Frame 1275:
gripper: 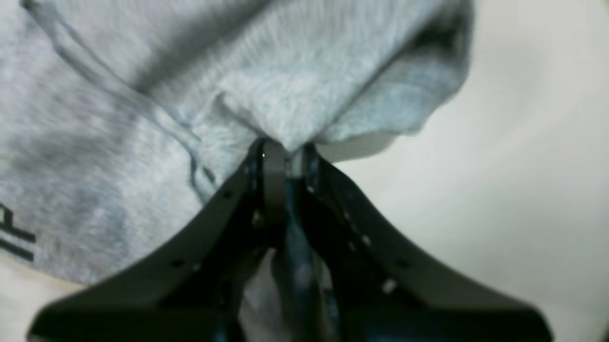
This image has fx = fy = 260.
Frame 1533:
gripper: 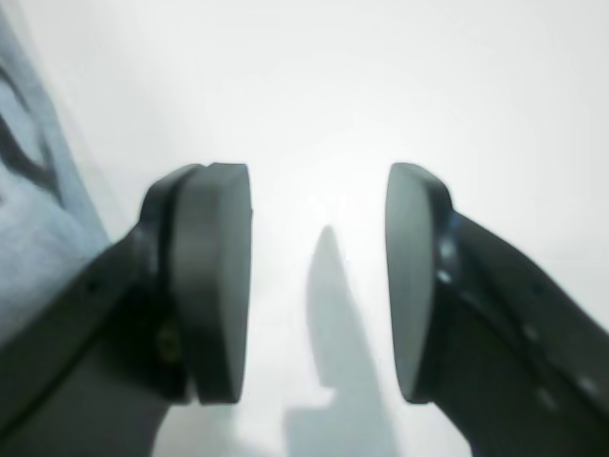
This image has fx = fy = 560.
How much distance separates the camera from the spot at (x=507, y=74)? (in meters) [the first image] It's roughly 0.162 m from the lens.
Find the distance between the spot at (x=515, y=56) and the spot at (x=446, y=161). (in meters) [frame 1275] The distance is about 0.079 m.
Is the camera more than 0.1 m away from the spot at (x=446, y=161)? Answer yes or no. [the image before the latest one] yes
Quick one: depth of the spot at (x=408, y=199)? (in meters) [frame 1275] Approximately 0.165 m.
